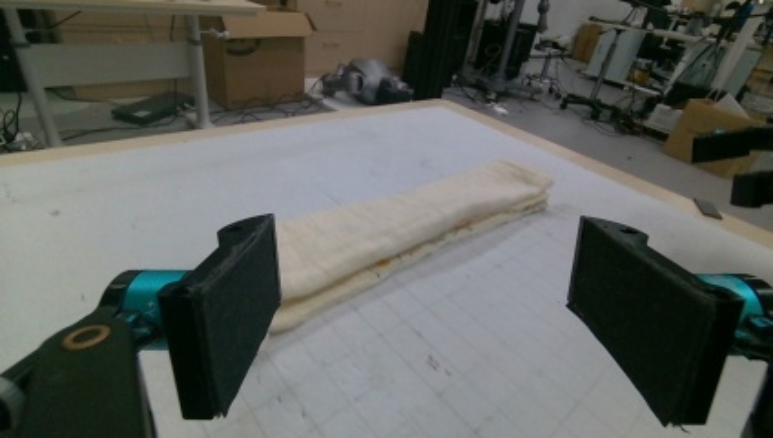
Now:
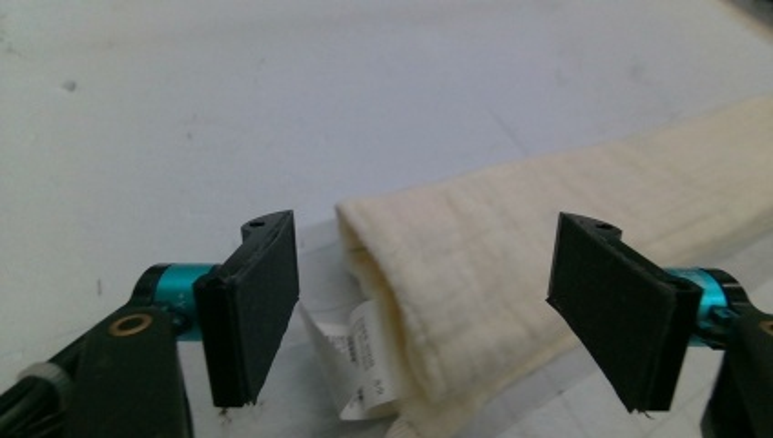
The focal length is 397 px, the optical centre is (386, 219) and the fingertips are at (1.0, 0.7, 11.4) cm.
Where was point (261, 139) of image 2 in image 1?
[180, 223]
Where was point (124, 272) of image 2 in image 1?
[97, 289]
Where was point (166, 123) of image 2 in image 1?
[119, 222]
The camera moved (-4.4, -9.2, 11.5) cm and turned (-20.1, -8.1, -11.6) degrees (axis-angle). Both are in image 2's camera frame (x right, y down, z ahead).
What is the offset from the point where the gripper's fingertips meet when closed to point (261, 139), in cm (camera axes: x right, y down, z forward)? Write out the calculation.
Match in image 1: (180, 223)
Lens distortion: small
Corrected for the turn = (180, 223) rotated by (20.1, 8.1, 11.6) degrees = (252, 45)
Shift in y = 45 - 139 = -94 px
Pixels from centre = 45 - 219 = -174 px
Depth = (focal length * move down - pixels from centre * move ahead) / shift = (397 * (-9.2) - (-174) * 11.5) / (-94) = (-3652.4 - (-2001)) / (-94) = -1651.4 / (-94) = 17.6 cm
Right of the camera = (x - centre x) * depth / focal length = (261 - 386) * 17.6 / 397 = -5.5 cm
Down from the camera = (y - centre y) * depth / focal length = (139 - 219) * 17.6 / 397 = -3.5 cm
From the fingertips = (right, down, depth) - fingertips = (-5.5, -3.5, 17.6) - (1.0, 0.7, 11.4) = (-6.5, -4.2, 6.2) cm
Is that point where the fingertips would close? no
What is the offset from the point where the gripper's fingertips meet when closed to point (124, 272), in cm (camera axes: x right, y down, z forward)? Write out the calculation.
Match in image 1: (97, 289)
Lens distortion: small
Corrected for the turn = (97, 289) rotated by (20.1, 8.1, 11.6) degrees = (176, 98)
Shift in y = 98 - 272 = -174 px
Pixels from centre = 98 - 219 = -121 px
Depth = (focal length * move down - pixels from centre * move ahead) / shift = (397 * (-9.2) - (-121) * 11.5) / (-174) = (-3652.4 - (-1391.5)) / (-174) = -2260.9 / (-174) = 13.0 cm
Right of the camera = (x - centre x) * depth / focal length = (124 - 386) * 13.0 / 397 = -8.6 cm
Down from the camera = (y - centre y) * depth / focal length = (272 - 219) * 13.0 / 397 = 1.7 cm
From the fingertips = (right, down, depth) - fingertips = (-8.6, 1.7, 13.0) - (1.0, 0.7, 11.4) = (-9.6, 1.0, 1.6) cm
Is that point where the fingertips would close? no
